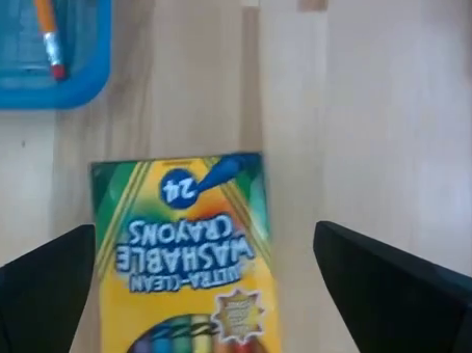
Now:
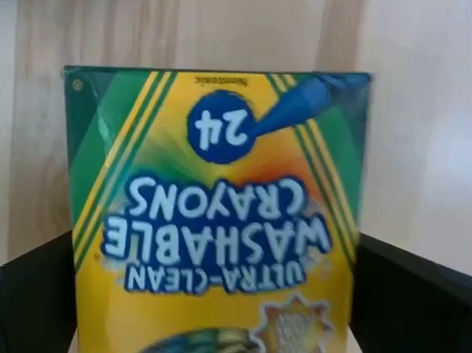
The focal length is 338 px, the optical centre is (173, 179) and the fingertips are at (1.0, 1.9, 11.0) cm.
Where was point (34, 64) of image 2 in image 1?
[65, 162]
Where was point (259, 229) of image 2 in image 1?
[207, 247]
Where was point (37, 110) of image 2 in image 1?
[68, 188]
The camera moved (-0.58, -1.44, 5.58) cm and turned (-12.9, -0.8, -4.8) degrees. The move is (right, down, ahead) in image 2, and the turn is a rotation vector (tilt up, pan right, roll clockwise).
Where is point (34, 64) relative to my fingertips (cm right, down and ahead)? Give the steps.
Same point in image 1: (65, 162)
Lens distortion: small
With the camera's turn undone = (65, 162) rotated by (12.9, 0.8, 4.8) degrees = (71, 75)
Shift in x = 71 − 34 = 37 px
Pixels from centre = 71 − 173 = -102 px
Depth = (focal length × move right − pixels from centre × move ahead) ÷ shift = (338 × (-0.58) − (-102) × 5.58) ÷ 37 = (-196.04 − (-569.16)) ÷ 37 = 373.12 ÷ 37 = 10.1 cm
Right of the camera = (x − centre x) × depth ÷ focal length = (34 − 173) × 10.1 ÷ 338 = -4.2 cm
Down from the camera = (y − centre y) × depth ÷ focal length = (64 − 179) × 10.1 ÷ 338 = -3.4 cm
From the fingertips = (right, down, depth) − fingertips = (-4.2, -3.4, 10.1) − (1.0, 1.9, 11.0) = (-5.2, -5.3, -0.9) cm
Between the fingers? no
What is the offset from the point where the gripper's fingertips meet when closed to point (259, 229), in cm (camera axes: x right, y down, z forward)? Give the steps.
Same point in image 1: (207, 247)
Lens distortion: small
With the camera's turn undone = (207, 247) rotated by (12.9, 0.8, 4.8) degrees = (209, 173)
Shift in y = 173 − 229 = -56 px
Pixels from centre = 173 − 179 = -6 px
Depth = (focal length × move down − pixels from centre × move ahead) ÷ shift = (338 × (-1.44) − (-6) × 5.58) ÷ (-56) = (-486.72 − (-33.48)) ÷ (-56) = -453.24 ÷ (-56) = 8.1 cm
Right of the camera = (x − centre x) × depth ÷ focal length = (259 − 173) × 8.1 ÷ 338 = 2.1 cm
Down from the camera = (y − centre y) × depth ÷ focal length = (229 − 179) × 8.1 ÷ 338 = 1.2 cm
From the fingertips = (right, down, depth) − fingertips = (2.1, 1.2, 8.1) − (1.0, 1.9, 11.0) = (1.1, -0.7, -2.9) cm
Between the fingers? maybe
